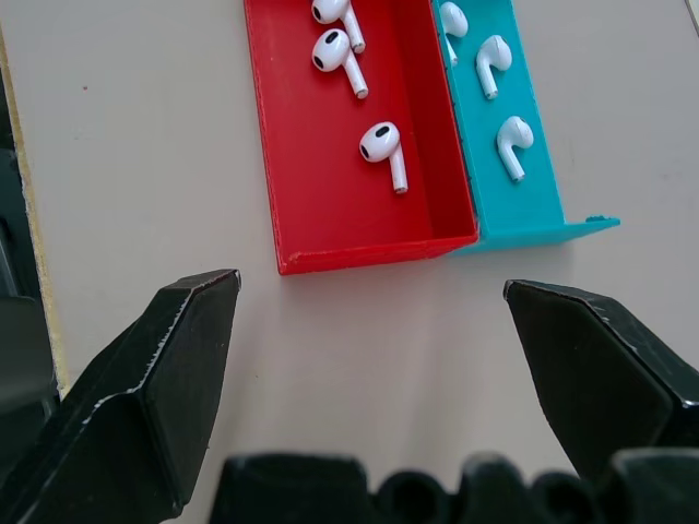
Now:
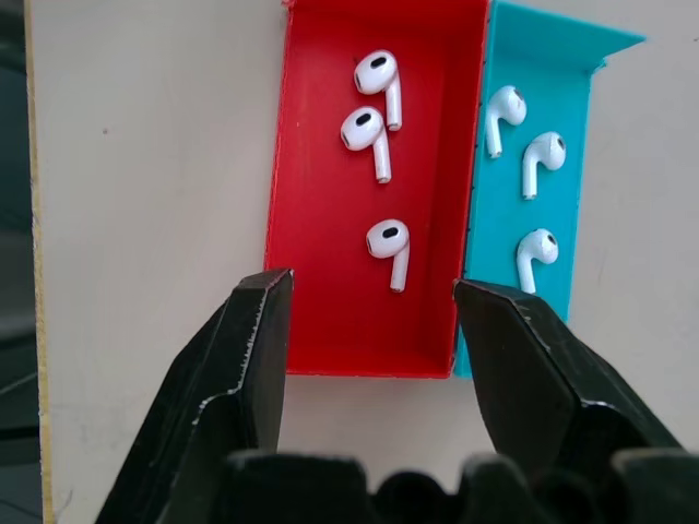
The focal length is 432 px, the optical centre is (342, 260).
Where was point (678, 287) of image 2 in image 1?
[642, 157]
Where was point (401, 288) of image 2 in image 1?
[405, 186]
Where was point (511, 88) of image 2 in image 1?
[451, 4]
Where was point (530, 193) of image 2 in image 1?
[492, 91]
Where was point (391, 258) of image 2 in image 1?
[387, 160]
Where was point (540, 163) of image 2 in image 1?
[491, 65]
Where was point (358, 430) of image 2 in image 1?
[402, 336]
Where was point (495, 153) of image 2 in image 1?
[453, 60]
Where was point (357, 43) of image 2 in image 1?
out of view
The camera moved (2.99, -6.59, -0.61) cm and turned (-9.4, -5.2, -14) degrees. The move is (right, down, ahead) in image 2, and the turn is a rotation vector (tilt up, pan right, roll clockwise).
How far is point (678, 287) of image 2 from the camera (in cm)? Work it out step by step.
Same point in image 1: (642, 157)
Lens distortion: small
Without the rotation = (642, 157) rotated by (9.4, 5.2, 14) degrees = (746, 160)
Shift in y = 160 - 287 = -127 px
Pixels from centre = 160 - 260 = -100 px
Depth = (focal length · move down - pixels from centre · move ahead) / shift = (432 · (-6.59) - (-100) · (-0.61)) / (-127) = (-2846.88 - 61) / (-127) = -2907.88 / (-127) = 22.9 cm
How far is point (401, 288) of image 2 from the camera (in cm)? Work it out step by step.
Same point in image 1: (405, 186)
Lens distortion: small
Without the rotation = (405, 186) rotated by (9.4, 5.2, 14) degrees = (475, 133)
Shift in y = 133 - 288 = -155 px
Pixels from centre = 133 - 260 = -127 px
Depth = (focal length · move down - pixels from centre · move ahead) / shift = (432 · (-6.59) - (-127) · (-0.61)) / (-155) = (-2846.88 - 77.47) / (-155) = -2924.35 / (-155) = 18.9 cm
